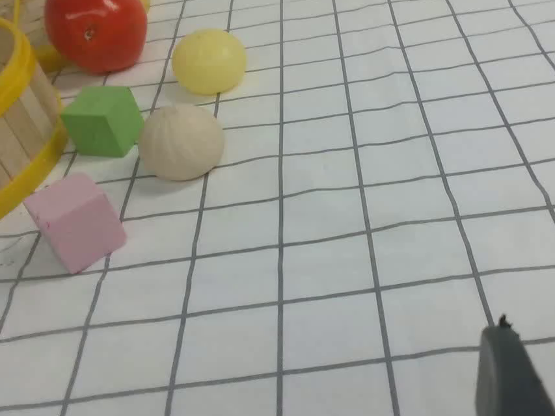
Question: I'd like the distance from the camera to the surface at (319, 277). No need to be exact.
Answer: 30 cm

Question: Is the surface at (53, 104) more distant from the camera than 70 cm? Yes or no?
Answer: no

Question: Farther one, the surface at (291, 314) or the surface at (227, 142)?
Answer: the surface at (227, 142)

